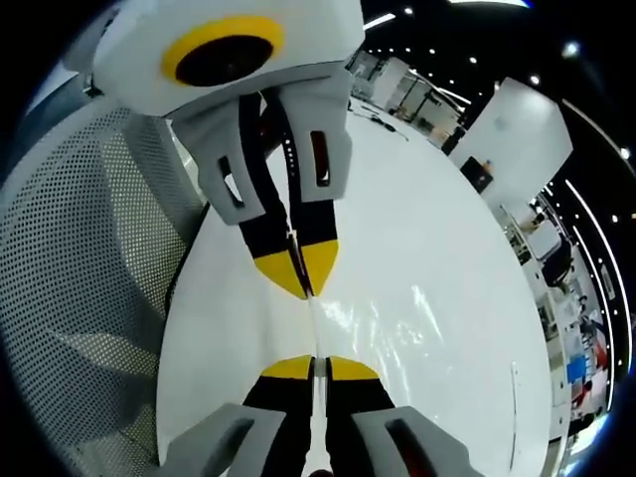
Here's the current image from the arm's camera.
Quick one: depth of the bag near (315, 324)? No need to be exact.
19 centimeters, roughly.
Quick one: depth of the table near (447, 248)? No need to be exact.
38 centimeters, roughly.
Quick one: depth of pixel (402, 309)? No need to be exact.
24 centimeters, roughly.
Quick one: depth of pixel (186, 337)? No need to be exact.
13 centimeters, roughly.
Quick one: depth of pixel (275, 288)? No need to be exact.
19 centimeters, roughly.
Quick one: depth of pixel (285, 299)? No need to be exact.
19 centimeters, roughly.
